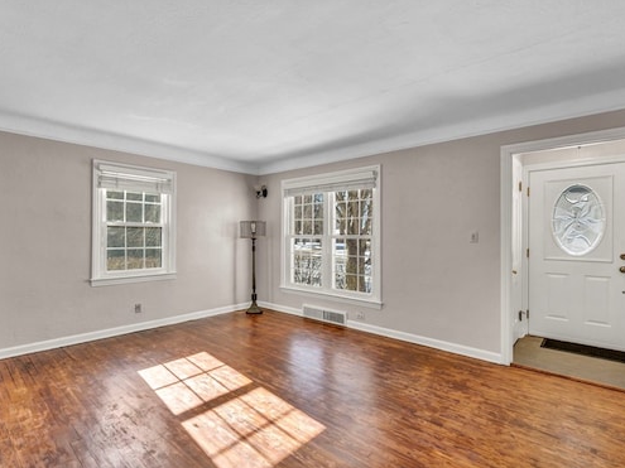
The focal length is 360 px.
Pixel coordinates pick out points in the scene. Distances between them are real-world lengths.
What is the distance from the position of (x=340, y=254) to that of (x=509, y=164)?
7.86ft

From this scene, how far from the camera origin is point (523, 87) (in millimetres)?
3020

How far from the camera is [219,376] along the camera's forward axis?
128 inches

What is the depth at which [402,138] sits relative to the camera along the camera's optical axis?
4.38 m

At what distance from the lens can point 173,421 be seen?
2.47m

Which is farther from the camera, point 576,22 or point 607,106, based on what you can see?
point 607,106

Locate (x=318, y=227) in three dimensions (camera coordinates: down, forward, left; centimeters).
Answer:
(-10, 544, -9)

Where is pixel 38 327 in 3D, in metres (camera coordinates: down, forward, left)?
(1.02, 3.81, 3.00)

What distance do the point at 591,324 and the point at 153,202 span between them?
569cm

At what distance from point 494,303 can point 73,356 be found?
4.39 meters

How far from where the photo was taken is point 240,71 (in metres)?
2.64

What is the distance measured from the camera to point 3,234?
358cm

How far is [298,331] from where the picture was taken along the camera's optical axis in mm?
4741

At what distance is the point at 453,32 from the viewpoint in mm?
2181

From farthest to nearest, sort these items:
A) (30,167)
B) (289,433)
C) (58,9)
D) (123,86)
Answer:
(30,167) → (123,86) → (289,433) → (58,9)

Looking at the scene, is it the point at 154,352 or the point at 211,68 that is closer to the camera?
the point at 211,68

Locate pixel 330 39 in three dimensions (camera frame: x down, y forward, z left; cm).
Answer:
(-121, 223, -11)

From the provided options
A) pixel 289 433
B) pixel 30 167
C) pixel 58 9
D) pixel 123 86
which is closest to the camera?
pixel 58 9

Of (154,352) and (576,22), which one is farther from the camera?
(154,352)

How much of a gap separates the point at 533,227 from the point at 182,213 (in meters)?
4.75

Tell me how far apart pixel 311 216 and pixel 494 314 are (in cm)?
282

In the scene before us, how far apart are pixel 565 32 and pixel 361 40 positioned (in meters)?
1.21

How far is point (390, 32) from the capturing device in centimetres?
217
